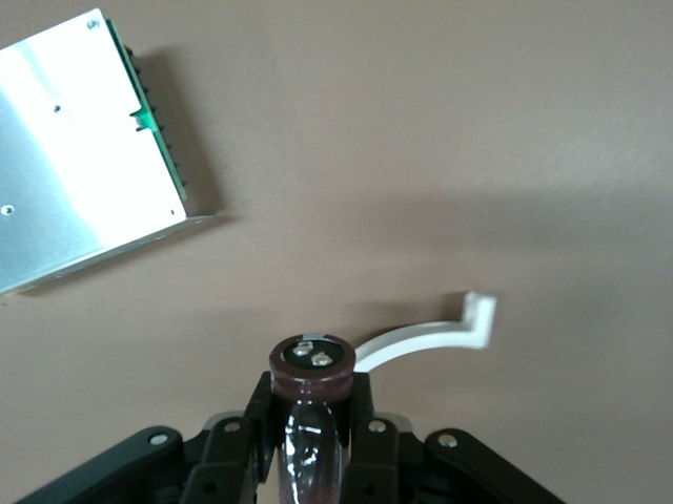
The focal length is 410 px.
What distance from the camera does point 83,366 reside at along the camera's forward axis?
0.24 m

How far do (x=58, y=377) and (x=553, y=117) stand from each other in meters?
0.32

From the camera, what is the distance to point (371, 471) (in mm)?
91

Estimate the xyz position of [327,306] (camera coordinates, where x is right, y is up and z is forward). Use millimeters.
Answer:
(-7, -28, 229)

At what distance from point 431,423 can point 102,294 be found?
0.669 ft

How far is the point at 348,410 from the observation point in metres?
0.14

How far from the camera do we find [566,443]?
0.766 ft

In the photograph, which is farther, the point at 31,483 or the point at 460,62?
the point at 31,483

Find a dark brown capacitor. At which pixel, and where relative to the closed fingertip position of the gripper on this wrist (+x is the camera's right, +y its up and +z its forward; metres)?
(312, 362), offset (0.001, 0.026, -0.026)

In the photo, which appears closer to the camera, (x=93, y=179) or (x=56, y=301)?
(x=93, y=179)

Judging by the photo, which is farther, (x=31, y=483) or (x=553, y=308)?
(x=31, y=483)

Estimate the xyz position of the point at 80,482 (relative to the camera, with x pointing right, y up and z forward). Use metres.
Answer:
(-0.060, -0.052, 0.093)

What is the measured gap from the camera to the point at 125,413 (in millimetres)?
242

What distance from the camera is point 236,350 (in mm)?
234

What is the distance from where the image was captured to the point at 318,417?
134mm

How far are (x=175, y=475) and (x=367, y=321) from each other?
138 mm

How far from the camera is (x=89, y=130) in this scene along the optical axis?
182 millimetres

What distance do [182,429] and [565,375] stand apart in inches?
8.85
